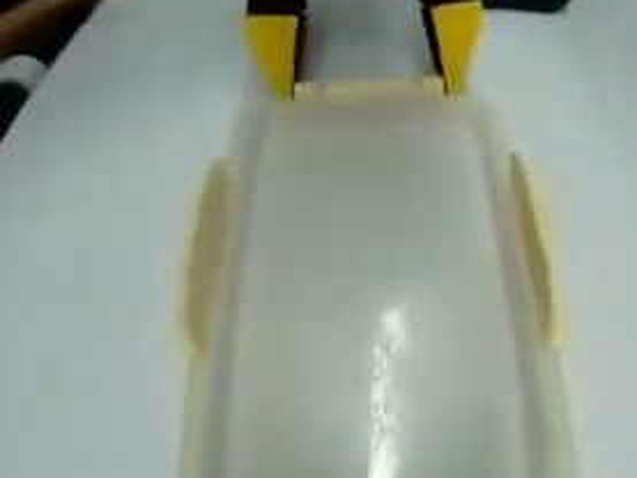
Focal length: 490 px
Query: Depth reading at pixel [578, 5]? (in centimeters) Return JSON.
Result: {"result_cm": 27.6}
Query: Depth to pixel [576, 389], please. (in centimeters) Return JSON.
Result: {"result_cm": 12.9}
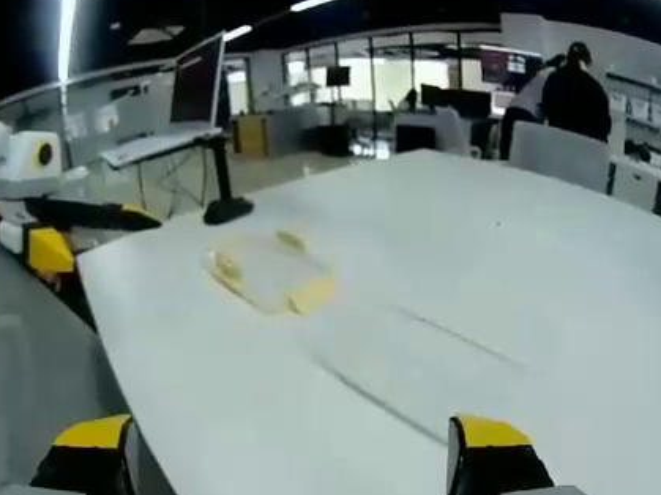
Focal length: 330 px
Query: Depth reading at pixel [513, 183]? (in centimeters) Return JSON.
Result: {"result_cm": 83.1}
Query: Depth to pixel [562, 243], please. (in centimeters) Return JSON.
Result: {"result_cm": 47.5}
